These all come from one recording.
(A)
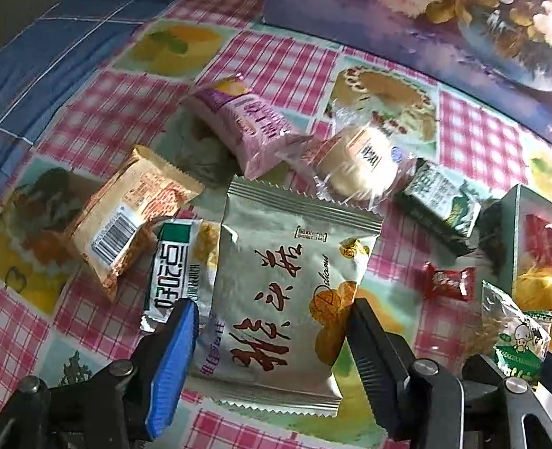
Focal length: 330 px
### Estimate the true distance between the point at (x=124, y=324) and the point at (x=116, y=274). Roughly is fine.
0.04 meters

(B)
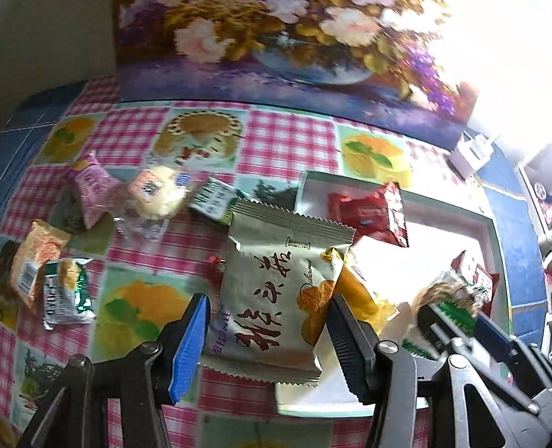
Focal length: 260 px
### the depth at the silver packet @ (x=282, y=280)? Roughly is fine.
0.12 meters

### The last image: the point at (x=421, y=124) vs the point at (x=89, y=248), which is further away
The point at (x=421, y=124)

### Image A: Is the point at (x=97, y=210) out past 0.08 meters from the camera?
Yes

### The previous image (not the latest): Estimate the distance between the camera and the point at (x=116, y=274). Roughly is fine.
0.19 meters

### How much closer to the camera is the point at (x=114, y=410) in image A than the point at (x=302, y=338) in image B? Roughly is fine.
0.05 meters

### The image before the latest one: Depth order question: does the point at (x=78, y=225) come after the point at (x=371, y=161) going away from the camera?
No

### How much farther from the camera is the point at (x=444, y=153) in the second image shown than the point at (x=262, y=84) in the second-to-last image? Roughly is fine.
0.06 meters

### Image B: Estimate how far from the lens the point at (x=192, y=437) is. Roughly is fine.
0.16 meters

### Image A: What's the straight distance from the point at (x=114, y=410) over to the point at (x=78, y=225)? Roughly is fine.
0.16 meters

